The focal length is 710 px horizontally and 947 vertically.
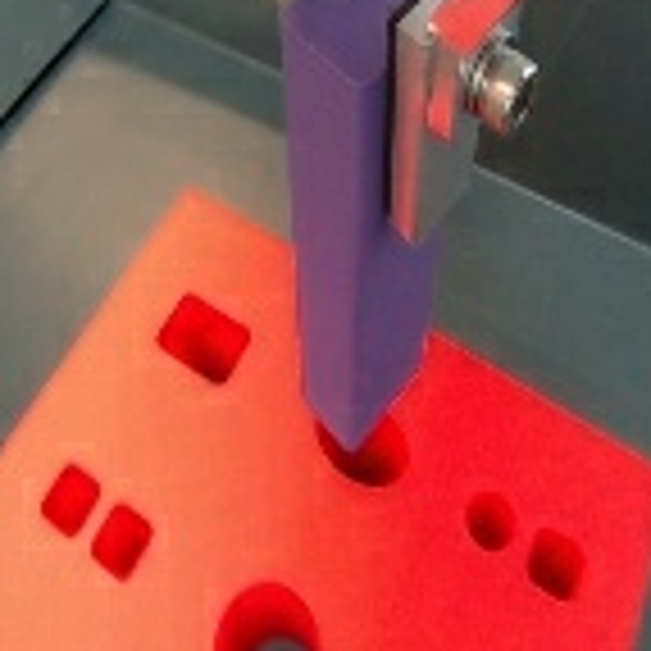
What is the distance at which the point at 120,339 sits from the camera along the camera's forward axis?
0.297 metres

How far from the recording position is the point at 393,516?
0.261 m

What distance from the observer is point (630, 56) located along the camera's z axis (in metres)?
0.336

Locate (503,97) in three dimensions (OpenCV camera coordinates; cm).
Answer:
(2.8, -2.7, 11.1)

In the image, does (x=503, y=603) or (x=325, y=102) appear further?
(x=503, y=603)

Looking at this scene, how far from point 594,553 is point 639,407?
101 millimetres

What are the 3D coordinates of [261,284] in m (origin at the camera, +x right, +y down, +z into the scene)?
(-0.027, -0.013, 0.308)

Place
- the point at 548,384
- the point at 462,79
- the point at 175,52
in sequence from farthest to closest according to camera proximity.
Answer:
the point at 175,52 > the point at 548,384 > the point at 462,79

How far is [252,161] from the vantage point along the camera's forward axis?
15.95 inches

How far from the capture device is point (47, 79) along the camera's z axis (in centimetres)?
44.0

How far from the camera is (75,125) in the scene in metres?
0.421

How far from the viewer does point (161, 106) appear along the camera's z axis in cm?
42.7

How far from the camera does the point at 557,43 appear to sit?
1.150 feet

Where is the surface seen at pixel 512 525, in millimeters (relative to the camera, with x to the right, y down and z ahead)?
(69, 55, 262)

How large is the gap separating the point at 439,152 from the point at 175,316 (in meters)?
0.196

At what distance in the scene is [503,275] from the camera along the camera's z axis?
36.8 centimetres

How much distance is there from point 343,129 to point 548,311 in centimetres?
25.5

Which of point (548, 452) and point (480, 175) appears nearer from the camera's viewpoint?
point (548, 452)

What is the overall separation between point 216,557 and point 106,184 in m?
0.207

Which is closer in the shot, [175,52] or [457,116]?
[457,116]

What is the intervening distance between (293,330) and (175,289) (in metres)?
0.055

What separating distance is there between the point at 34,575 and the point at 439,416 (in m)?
0.155

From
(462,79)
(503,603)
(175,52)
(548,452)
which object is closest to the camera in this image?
(462,79)
